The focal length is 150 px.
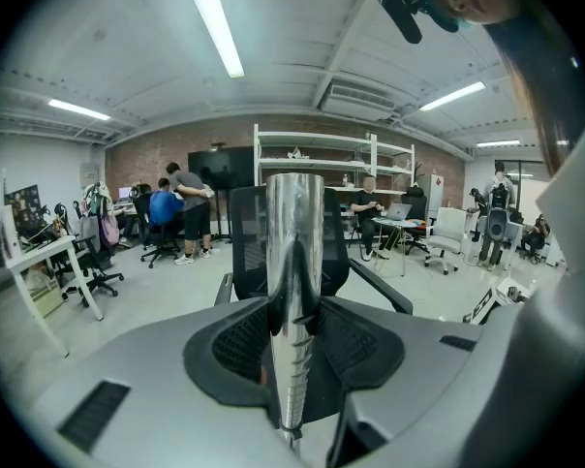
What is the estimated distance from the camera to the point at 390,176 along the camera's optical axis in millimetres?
3107

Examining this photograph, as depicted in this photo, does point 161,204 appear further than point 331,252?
Yes

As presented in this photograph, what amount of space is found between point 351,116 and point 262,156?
7.067ft

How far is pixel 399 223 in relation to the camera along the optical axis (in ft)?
4.783

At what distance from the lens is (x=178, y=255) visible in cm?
213.2

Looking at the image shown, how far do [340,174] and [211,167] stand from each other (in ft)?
8.524

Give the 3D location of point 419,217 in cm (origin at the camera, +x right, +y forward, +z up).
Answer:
(251.6, 236.0, 29.7)

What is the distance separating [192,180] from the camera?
167.7 cm

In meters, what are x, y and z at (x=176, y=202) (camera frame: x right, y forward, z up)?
(-1.778, 1.881, 0.458)

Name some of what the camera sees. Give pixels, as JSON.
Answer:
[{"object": "shiny vacuum wand", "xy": [295, 241]}]

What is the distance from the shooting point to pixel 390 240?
81.35 inches

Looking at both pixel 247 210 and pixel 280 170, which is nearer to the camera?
pixel 247 210

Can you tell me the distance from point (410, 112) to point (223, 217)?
182.19 inches

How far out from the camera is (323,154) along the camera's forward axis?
9.276 ft

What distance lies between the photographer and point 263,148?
106.02 inches

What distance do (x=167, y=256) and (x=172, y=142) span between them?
2.495 m

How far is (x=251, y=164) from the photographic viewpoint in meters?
2.384

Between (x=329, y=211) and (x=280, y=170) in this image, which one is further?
(x=280, y=170)
